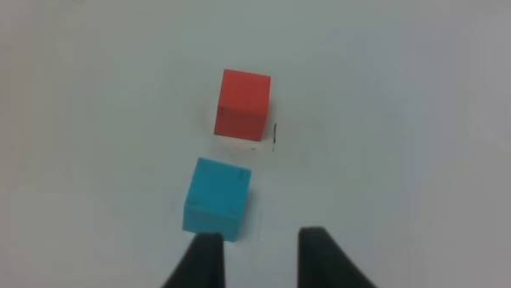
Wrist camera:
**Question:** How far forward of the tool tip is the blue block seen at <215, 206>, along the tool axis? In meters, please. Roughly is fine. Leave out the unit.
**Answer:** 0.21

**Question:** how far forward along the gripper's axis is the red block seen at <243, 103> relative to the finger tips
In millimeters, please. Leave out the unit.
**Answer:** 282

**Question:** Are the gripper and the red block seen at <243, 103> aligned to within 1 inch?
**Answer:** no

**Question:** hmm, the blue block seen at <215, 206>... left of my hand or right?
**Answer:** left

